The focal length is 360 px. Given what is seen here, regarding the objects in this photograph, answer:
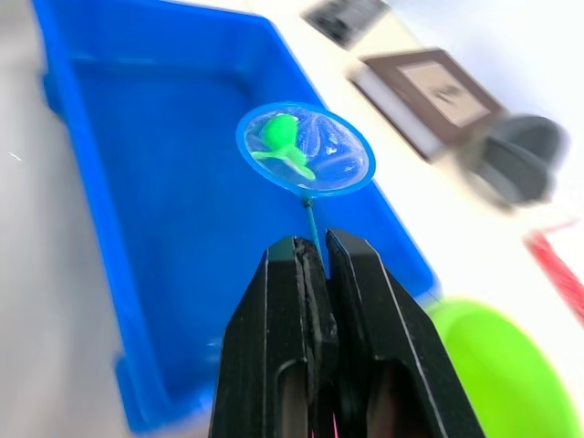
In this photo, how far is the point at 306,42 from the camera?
18.39 inches

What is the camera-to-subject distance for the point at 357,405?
0.201 feet

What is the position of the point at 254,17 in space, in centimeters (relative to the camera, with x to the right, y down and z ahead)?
(-3.2, -16.7, 29.7)

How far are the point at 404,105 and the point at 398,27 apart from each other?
242 millimetres

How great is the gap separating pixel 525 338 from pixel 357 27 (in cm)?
48.3

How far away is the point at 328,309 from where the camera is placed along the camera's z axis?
0.212 ft

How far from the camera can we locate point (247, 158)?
6.61 inches

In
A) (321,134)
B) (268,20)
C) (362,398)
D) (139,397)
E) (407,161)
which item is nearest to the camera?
(362,398)

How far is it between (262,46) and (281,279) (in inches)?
11.73

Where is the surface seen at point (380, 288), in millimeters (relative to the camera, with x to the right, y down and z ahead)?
(16, 13, 66)

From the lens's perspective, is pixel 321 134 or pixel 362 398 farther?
pixel 321 134

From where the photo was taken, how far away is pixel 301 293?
0.066 meters

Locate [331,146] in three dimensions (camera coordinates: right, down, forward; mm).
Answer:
(21, -37, 189)

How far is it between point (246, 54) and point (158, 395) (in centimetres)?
28.7

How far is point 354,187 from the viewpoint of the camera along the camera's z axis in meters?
0.170

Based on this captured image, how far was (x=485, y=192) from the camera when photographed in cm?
46.0

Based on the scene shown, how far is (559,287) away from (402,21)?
48.5 cm

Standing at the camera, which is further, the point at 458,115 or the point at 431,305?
the point at 458,115

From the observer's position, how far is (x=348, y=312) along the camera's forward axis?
0.213ft

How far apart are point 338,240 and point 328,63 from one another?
0.438 m

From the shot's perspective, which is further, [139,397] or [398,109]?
[398,109]

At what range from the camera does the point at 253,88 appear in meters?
0.341

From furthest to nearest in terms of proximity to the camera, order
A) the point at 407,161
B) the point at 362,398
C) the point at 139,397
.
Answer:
the point at 407,161, the point at 139,397, the point at 362,398
